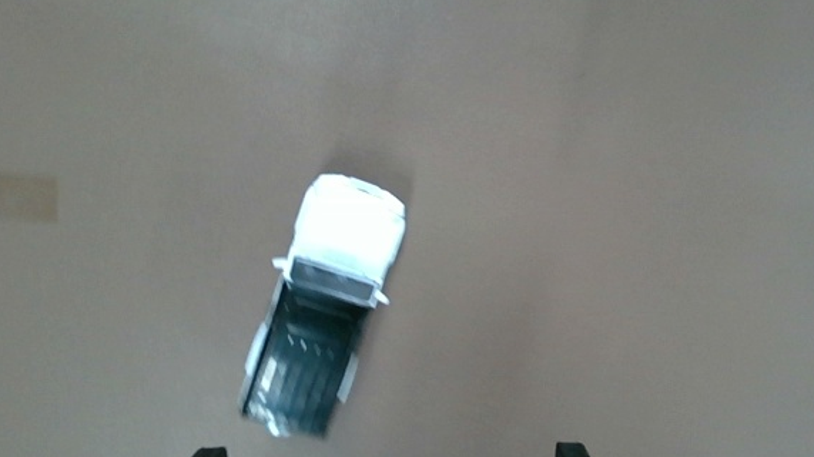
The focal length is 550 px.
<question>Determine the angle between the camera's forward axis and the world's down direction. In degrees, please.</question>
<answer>10</answer>
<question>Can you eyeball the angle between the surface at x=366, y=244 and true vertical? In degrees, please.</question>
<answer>75</answer>
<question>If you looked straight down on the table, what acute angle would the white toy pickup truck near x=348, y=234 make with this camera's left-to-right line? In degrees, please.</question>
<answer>66</answer>
